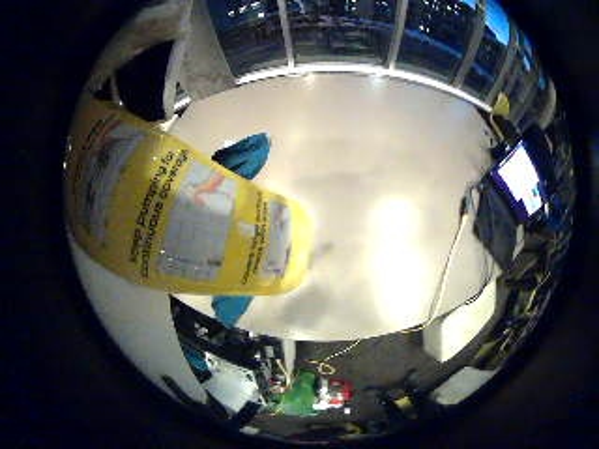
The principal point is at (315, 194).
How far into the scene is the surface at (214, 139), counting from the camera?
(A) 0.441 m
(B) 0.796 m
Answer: (A) 0.441 m
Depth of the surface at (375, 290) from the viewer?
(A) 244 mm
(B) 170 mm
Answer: (A) 244 mm
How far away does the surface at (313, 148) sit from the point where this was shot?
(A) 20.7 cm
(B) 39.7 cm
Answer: (B) 39.7 cm
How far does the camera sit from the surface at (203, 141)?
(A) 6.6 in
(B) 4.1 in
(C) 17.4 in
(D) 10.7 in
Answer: (C) 17.4 in
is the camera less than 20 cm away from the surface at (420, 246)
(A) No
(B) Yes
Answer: (A) No
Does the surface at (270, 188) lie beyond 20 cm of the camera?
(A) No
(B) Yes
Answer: (B) Yes
